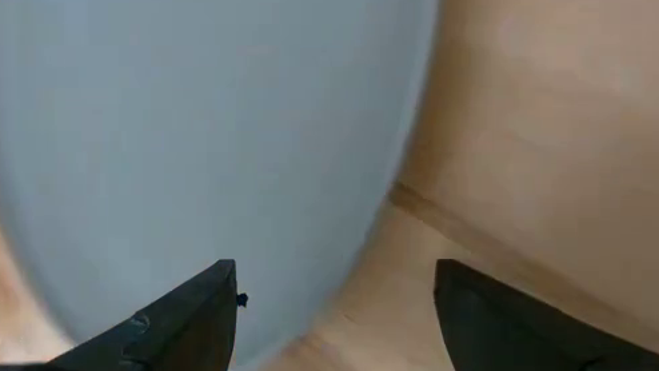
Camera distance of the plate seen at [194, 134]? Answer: It's 15.6 centimetres away.
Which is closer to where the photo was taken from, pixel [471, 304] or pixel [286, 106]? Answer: pixel [471, 304]
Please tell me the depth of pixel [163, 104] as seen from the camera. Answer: Approximately 16.2 centimetres.
